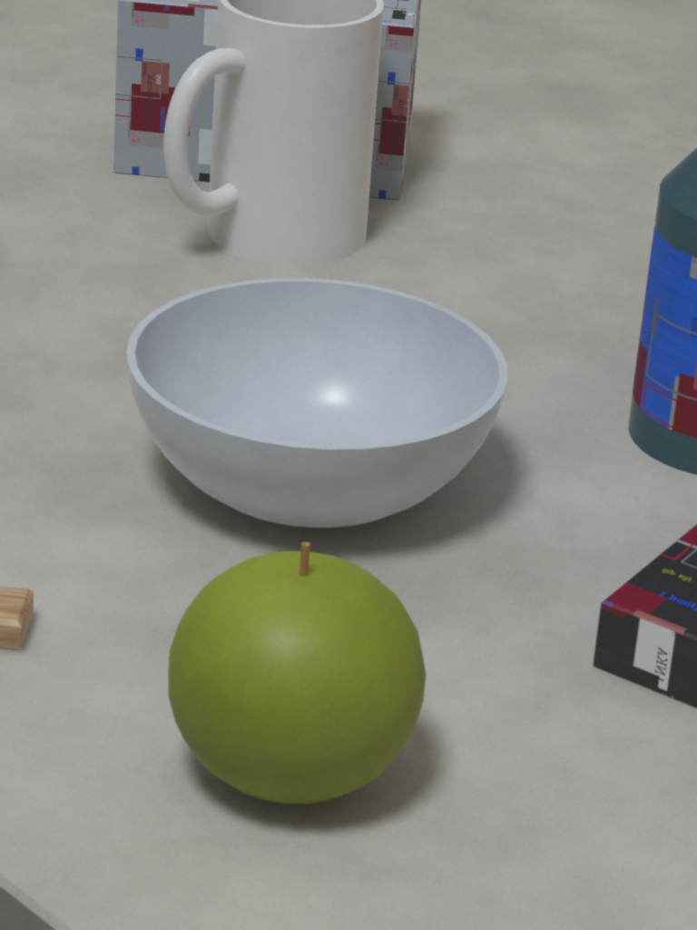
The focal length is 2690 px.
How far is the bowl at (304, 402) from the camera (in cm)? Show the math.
True span ~ 12.6 cm
Opposite edges: (136, 402), (501, 402)
Span in pixels = 501 - 136 = 365 px
Depth = focal length * true span / span in pixels = 2690 * 12.6 / 365 = 92.9 cm
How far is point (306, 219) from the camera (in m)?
1.129
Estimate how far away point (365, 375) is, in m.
1.005
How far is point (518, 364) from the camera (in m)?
1.069
